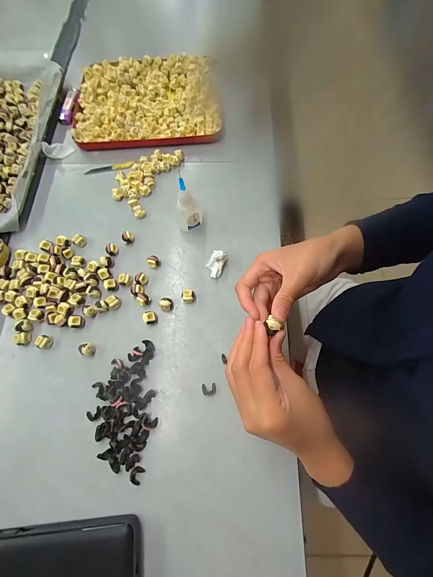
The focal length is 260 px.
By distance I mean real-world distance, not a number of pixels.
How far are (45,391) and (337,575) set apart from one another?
0.868m

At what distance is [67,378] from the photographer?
1.013ft

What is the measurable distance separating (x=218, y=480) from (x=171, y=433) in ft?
0.223

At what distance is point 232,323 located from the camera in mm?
333

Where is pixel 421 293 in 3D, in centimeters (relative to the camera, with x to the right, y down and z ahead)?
(20.0, 0.5, 25.4)

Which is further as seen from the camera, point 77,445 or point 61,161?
point 61,161

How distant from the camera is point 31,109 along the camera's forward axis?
450mm

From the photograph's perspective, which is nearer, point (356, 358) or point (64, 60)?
point (356, 358)

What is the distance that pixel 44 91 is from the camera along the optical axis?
0.446 m

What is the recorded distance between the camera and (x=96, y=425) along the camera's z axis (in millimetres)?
289

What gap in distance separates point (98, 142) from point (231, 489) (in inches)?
20.21

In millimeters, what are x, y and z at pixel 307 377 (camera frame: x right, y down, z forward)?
(161, 158, 463)

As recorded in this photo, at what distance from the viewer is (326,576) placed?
0.663 meters

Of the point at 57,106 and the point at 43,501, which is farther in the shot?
the point at 57,106

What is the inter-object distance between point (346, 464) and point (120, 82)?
63.6 cm

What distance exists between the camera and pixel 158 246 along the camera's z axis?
37.0 centimetres

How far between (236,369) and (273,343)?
0.139ft

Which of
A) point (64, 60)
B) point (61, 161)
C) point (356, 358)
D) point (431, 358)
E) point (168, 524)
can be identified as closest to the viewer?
point (431, 358)

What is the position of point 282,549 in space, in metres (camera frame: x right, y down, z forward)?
(0.064, 0.253, 0.253)

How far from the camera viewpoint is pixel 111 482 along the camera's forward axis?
268 mm

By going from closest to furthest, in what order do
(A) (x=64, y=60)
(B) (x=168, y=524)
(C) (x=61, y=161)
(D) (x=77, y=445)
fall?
(B) (x=168, y=524) < (D) (x=77, y=445) < (C) (x=61, y=161) < (A) (x=64, y=60)

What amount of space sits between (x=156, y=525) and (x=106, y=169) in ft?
1.545

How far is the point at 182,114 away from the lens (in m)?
0.440
